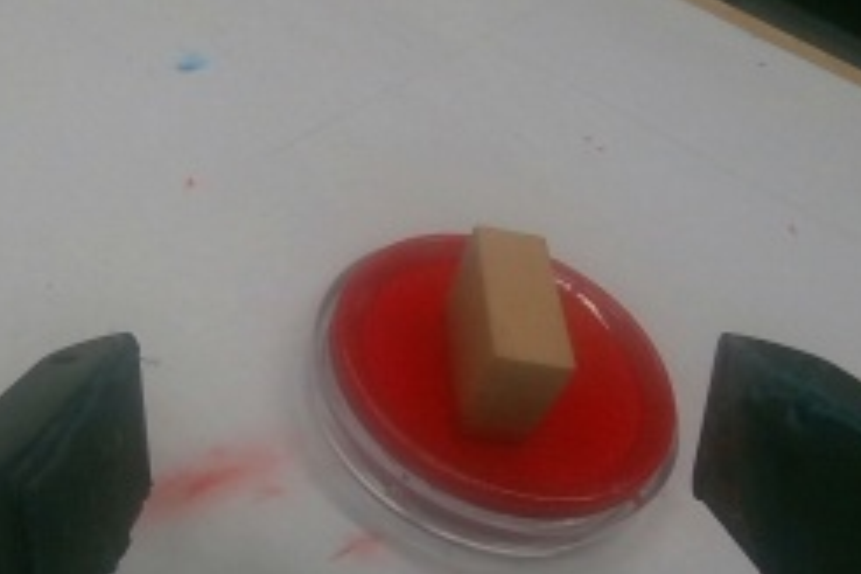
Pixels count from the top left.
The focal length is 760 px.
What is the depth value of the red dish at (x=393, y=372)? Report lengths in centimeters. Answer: 15.1 cm
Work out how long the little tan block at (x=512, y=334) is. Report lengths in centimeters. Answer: 4.1 cm
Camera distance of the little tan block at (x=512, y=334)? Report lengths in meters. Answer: 0.132 m
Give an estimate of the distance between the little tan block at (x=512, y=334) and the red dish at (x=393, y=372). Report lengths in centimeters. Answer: 2.8 cm
